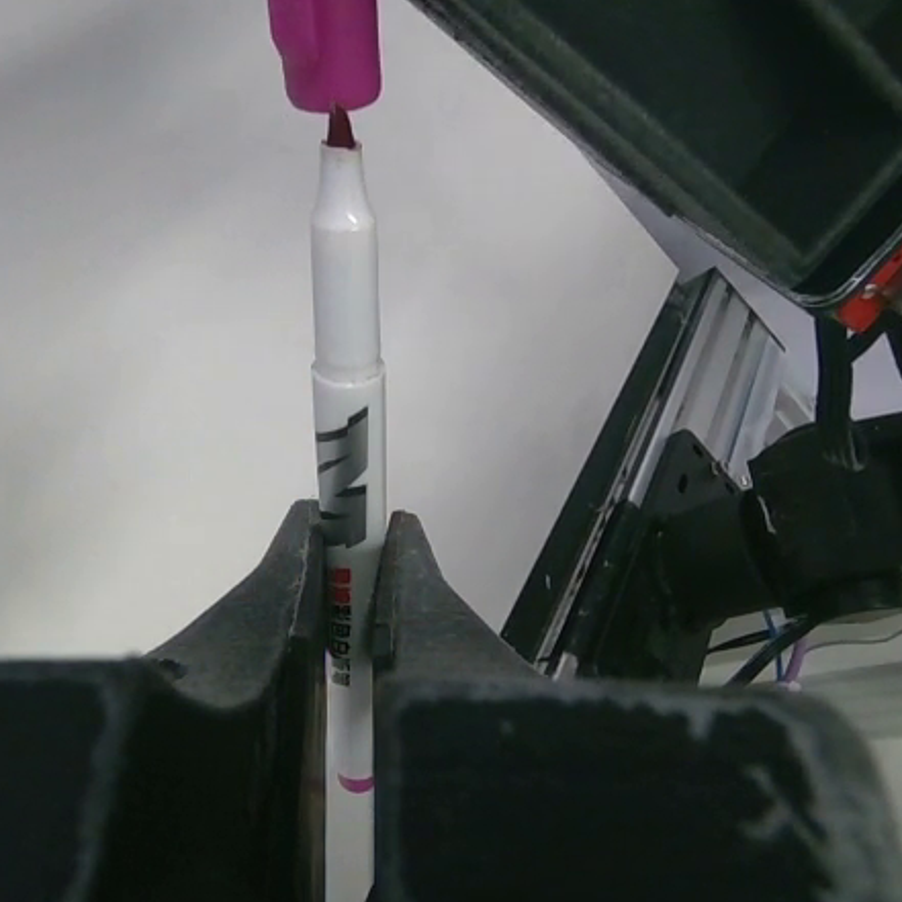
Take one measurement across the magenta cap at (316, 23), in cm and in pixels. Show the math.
Real size ≈ 1.1 cm
Edges: (270, 26), (376, 21)
Size in pixels = sqrt((376 - 270)^2 + (26 - 21)^2) = 106 px
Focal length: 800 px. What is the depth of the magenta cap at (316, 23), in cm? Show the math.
Distance from the camera = focal length * real size / size in pixels = 800 * 1.1 / 106 = 8.3 cm
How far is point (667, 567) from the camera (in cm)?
43.7
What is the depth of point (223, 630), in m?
0.090
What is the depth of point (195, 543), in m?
0.303
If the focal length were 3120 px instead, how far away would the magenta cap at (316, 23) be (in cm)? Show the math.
Distance from the camera = focal length * real size / size in pixels = 3120 * 1.1 / 106 = 32.4 cm
